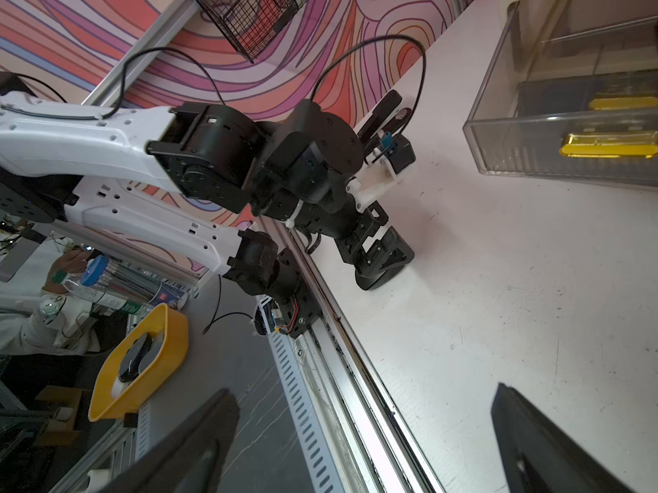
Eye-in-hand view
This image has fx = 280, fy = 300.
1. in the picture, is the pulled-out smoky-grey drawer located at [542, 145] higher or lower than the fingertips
higher
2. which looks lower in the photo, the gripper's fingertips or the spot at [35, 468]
the spot at [35, 468]
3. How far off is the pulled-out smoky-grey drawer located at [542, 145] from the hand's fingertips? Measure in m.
0.21 m
